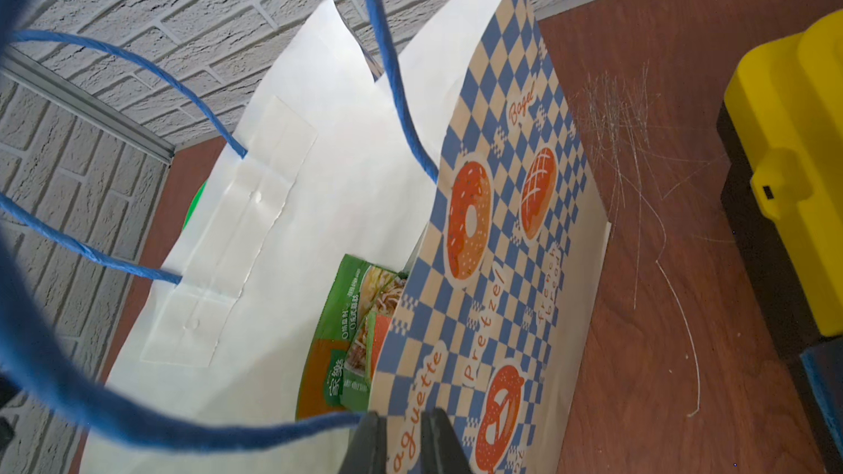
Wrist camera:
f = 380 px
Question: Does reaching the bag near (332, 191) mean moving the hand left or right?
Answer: Left

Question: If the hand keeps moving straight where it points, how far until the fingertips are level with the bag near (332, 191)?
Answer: 7.1 inches

